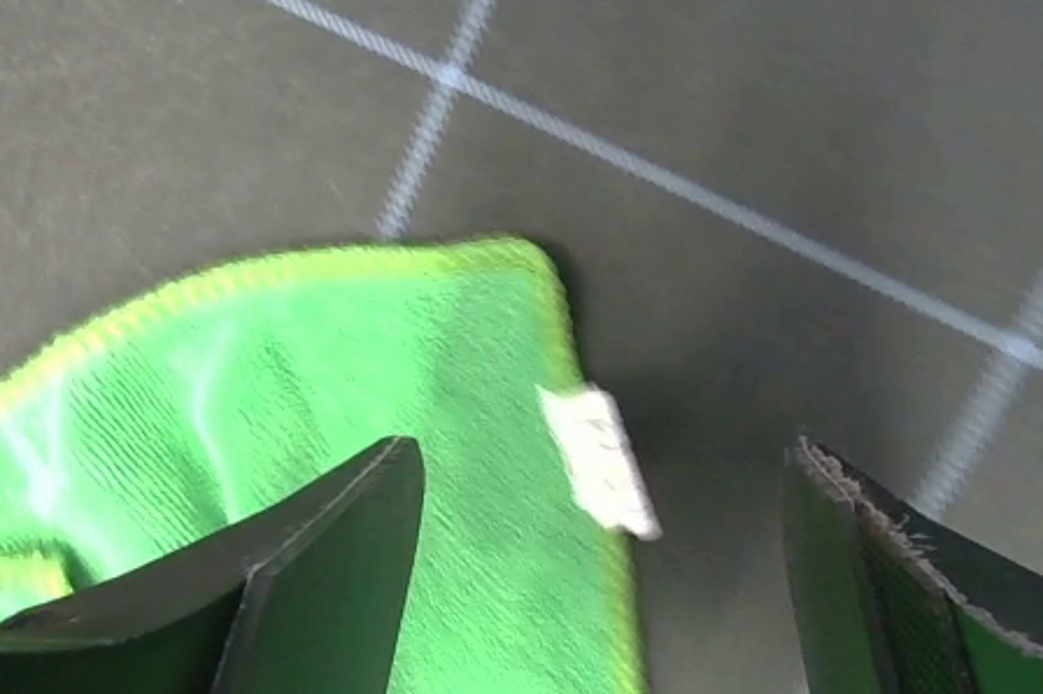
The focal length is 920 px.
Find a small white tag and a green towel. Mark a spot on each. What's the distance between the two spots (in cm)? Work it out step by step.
Small white tag: pixel (587, 425), depth ≈ 15.4 cm
Green towel: pixel (199, 401), depth ≈ 17.0 cm
Offset in the image plane ≈ 7.3 cm
Depth offset = 17.0 − 15.4 = 1.6 cm
Distance = √(offset in the image plane² + depth offset²) = √(7.3² + 1.6²) = 7.5 cm
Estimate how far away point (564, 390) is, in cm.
15.8
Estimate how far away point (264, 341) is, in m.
0.167
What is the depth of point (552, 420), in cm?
15.8
